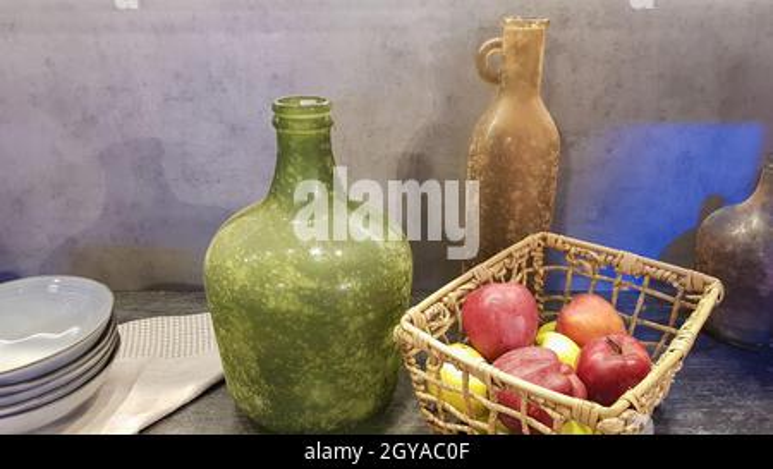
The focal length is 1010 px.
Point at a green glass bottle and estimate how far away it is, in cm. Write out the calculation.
Pixel: (304, 296)
Edges: (294, 97), (315, 430)
Size in pixels = √((315 - 294)² + (430 - 97)²) = 334 px
Real size ≈ 28.2 cm
Distance from the camera = focal length × real size / size in pixels = 1010 × 28.2 / 334 = 85.3 cm
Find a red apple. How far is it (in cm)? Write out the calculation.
Pixel: (536, 375)
Edges: (500, 402), (566, 365)
Size in pixels = √((566 - 500)² + (402 - 365)²) = 76 px
Real size ≈ 6.2 cm
Distance from the camera = focal length × real size / size in pixels = 1010 × 6.2 / 76 = 82.4 cm
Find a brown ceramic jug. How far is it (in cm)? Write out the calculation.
Pixel: (514, 141)
Edges: (507, 246), (519, 18)
Size in pixels = √((519 - 507)² + (246 - 18)²) = 228 px
Real size ≈ 22.5 cm
Distance from the camera = focal length × real size / size in pixels = 1010 × 22.5 / 228 = 99.7 cm
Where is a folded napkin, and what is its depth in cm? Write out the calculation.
Pixel: (150, 375)
Edges: (40, 432), (212, 328)
Size in pixels = √((212 - 40)² + (432 - 328)²) = 201 px
Real size ≈ 19.2 cm
Distance from the camera = focal length × real size / size in pixels = 1010 × 19.2 / 201 = 96.5 cm
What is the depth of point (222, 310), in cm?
85.8
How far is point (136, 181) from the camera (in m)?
1.123
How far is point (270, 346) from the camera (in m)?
0.843
